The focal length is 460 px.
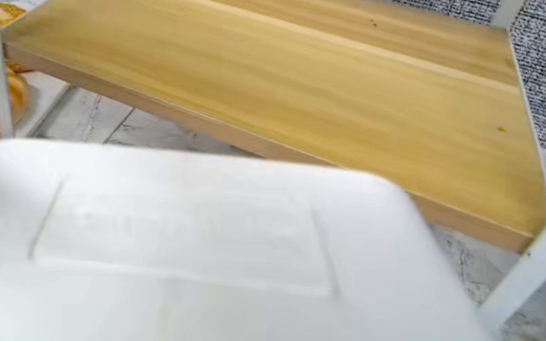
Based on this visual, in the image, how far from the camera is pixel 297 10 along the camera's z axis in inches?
13.21

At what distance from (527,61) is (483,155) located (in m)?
0.385

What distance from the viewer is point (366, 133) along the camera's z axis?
0.250 metres

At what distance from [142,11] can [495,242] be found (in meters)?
0.229

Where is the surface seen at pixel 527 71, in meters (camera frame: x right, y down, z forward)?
(0.273, -0.109, 0.588)

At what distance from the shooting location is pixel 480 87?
0.301 meters

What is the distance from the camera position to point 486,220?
22.6 centimetres

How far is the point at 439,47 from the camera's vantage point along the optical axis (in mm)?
330

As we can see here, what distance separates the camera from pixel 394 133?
25.5cm

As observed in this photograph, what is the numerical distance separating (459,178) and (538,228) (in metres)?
0.033

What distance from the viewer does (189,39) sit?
280 millimetres

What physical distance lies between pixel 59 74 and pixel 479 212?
0.710 feet

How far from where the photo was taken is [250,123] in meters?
0.235

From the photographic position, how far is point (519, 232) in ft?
0.740

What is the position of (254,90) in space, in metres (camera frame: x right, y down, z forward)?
(-0.012, -0.042, 0.256)

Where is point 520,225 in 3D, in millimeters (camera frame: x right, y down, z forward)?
(98, 19, 227)
